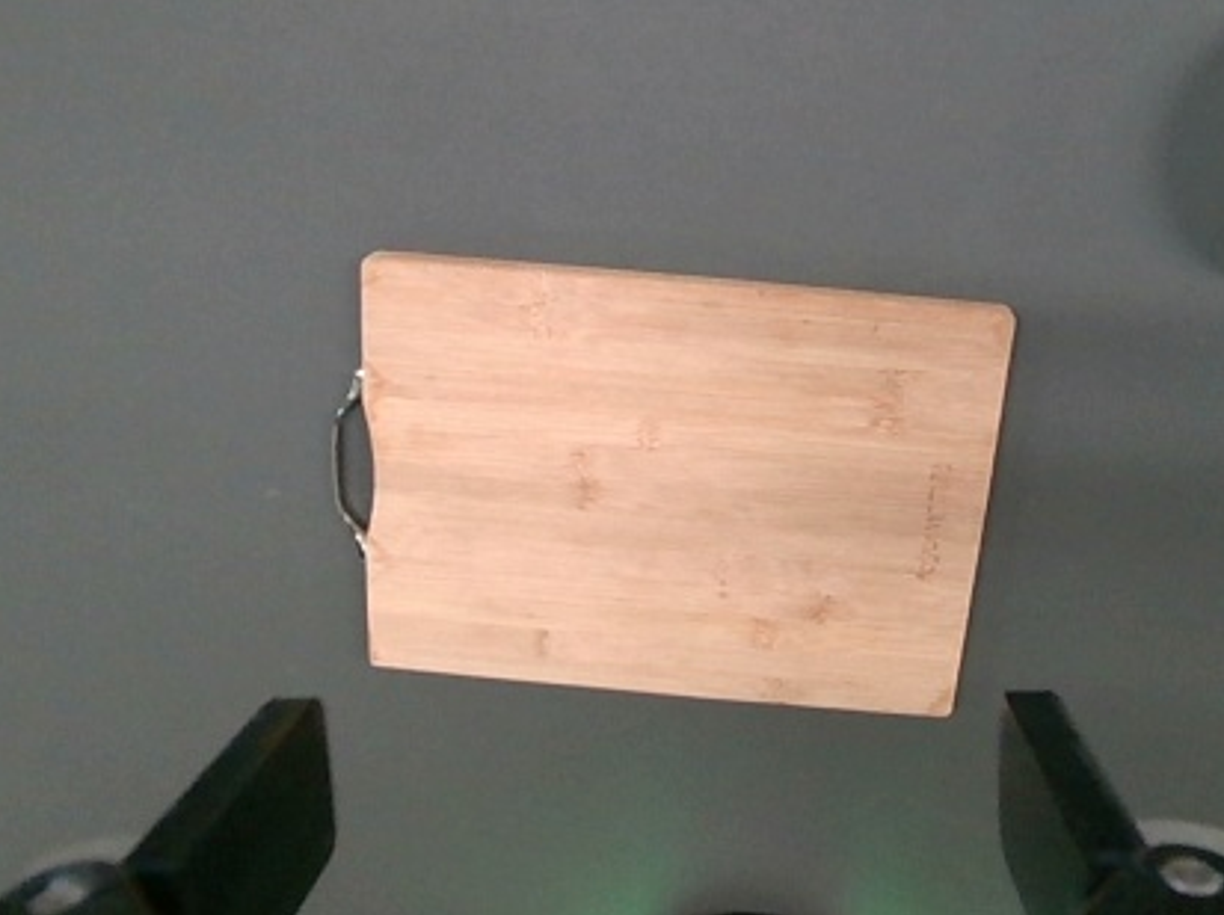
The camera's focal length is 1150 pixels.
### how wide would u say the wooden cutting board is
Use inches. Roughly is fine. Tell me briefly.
The breadth of the wooden cutting board is about 13 inches.

